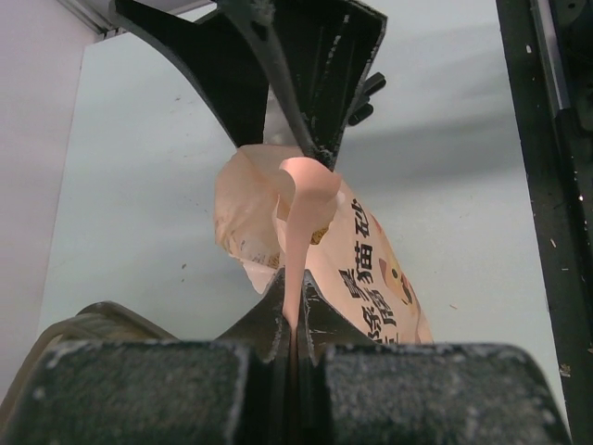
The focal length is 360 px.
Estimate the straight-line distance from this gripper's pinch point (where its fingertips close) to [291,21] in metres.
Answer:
0.11

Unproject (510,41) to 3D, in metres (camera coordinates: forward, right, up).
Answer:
(0.428, 0.251, 0.220)

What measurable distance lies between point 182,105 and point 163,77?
0.07m

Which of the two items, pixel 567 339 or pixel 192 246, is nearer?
pixel 567 339

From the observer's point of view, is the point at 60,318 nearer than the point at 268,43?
No

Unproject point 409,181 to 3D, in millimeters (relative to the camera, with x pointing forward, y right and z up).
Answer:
(424, 128, 52)

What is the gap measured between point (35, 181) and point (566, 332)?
0.75 metres

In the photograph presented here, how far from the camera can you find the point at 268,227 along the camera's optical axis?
8.64 inches

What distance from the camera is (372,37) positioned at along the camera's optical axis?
0.566 ft

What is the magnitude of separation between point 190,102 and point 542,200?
49.8 centimetres

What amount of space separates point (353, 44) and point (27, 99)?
25.15 inches

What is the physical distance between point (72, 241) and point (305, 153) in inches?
21.71

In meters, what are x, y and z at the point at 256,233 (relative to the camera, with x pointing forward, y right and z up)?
(0.222, -0.027, -0.005)

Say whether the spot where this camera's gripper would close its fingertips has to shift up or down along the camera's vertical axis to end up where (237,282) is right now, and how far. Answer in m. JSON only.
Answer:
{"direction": "down", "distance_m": 0.056}

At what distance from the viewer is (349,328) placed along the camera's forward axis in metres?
0.09

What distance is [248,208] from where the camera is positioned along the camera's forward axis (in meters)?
0.22

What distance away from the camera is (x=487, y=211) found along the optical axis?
15.29 inches

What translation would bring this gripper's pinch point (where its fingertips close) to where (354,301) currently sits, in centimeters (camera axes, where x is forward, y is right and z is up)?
(5.2, 3.2, -2.5)

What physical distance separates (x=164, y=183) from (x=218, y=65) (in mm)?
355

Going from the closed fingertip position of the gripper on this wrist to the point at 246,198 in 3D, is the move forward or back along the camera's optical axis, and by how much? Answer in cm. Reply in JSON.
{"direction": "forward", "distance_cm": 7.4}

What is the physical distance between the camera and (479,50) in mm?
431

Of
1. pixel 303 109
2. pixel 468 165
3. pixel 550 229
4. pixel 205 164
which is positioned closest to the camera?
pixel 303 109

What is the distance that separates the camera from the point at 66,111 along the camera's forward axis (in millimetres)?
651

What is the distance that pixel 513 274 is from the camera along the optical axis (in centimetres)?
36.7

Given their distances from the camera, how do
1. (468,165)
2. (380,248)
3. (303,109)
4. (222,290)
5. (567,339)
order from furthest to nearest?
(222,290) → (468,165) → (567,339) → (380,248) → (303,109)

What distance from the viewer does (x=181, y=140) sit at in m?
0.56
